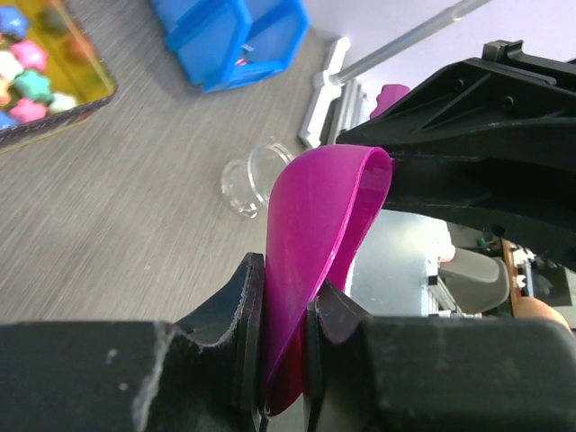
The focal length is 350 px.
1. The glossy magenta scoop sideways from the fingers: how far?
1.7cm to the right or so.
